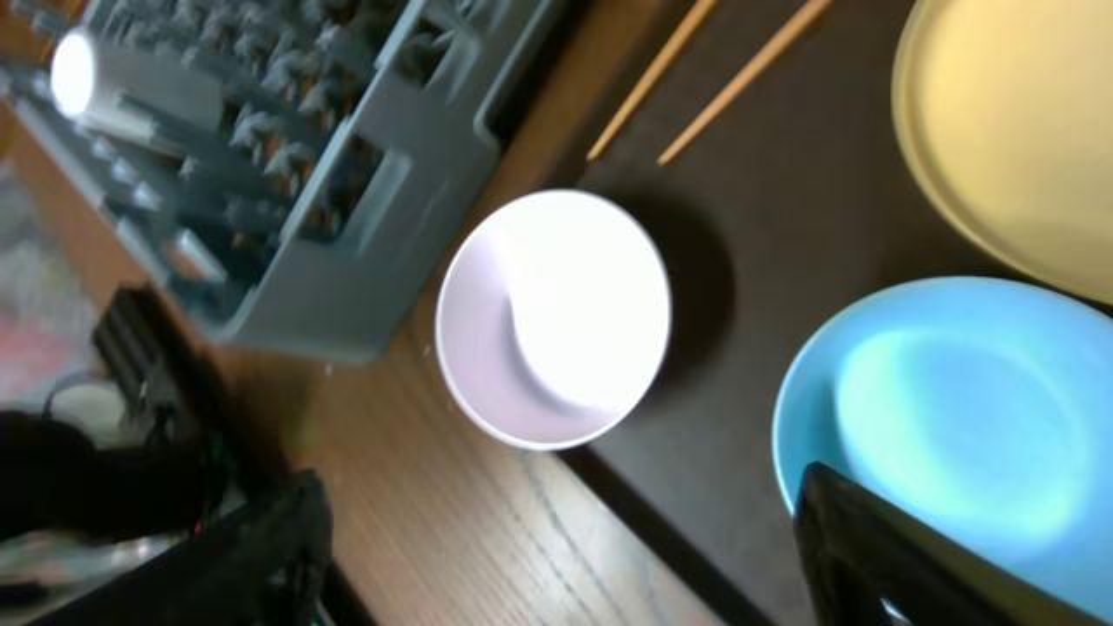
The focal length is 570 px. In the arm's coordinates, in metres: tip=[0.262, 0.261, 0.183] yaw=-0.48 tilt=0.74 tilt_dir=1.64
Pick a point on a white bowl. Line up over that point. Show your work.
White bowl: at (553, 306)
Going straight down, the gripper lands at: (726, 452)
Offset right in the image: about -0.085 m
Offset up in the image: about 0.074 m
Image right, in the arm's axes = (cos(yaw), sin(yaw)) = (cos(-0.48), sin(-0.48)) = (0.887, -0.462)
Image up, in the arm's axes = (-sin(yaw), cos(yaw)) = (0.462, 0.887)
Move = offset right * image right + offset up * image up = -0.085 * (0.887, -0.462) + 0.074 * (0.462, 0.887) = (-0.041, 0.105) m
New position = tip + move = (0.262, 0.261) + (-0.041, 0.105) = (0.221, 0.366) m
Distance to move = sqrt((-0.041)^2 + 0.105^2) = 0.113 m
Lined up before moving (within 0.02 m)? 0.113 >= 0.02, so no
